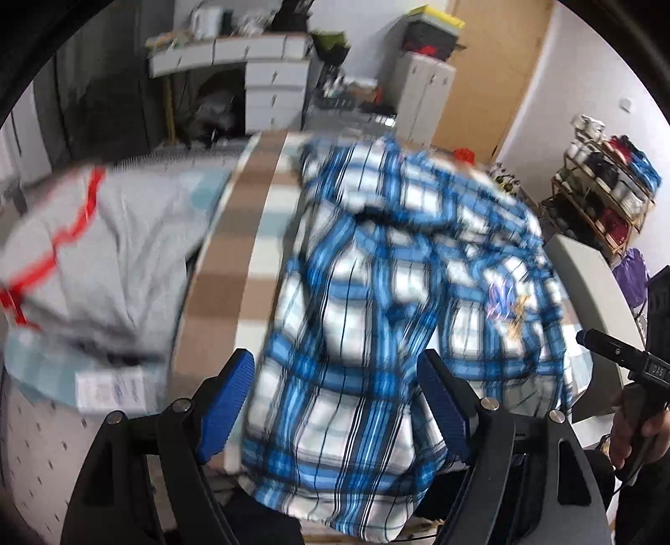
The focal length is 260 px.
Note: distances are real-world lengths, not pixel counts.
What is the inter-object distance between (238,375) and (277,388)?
0.11 meters

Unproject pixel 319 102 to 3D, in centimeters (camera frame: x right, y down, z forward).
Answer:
(-8.0, -96.8, 110.0)

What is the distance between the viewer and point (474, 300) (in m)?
0.30

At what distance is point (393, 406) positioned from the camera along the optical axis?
18.1cm

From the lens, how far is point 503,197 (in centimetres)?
45.7

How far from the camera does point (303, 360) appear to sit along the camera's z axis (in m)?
0.21

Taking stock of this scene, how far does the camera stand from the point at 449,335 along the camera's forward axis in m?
0.26

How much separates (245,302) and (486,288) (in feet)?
1.02

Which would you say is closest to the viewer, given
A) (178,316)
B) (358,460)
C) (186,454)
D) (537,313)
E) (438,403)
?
(186,454)

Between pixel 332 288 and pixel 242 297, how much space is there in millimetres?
90

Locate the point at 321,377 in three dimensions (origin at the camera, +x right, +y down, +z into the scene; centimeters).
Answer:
(-1.1, 7.4, 20.2)

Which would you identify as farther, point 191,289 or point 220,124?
point 220,124

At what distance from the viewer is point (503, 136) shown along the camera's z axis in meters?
1.64

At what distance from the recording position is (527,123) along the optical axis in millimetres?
1365

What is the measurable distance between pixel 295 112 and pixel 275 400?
148.8cm

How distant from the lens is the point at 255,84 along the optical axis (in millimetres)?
1023

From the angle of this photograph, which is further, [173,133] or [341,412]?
[173,133]
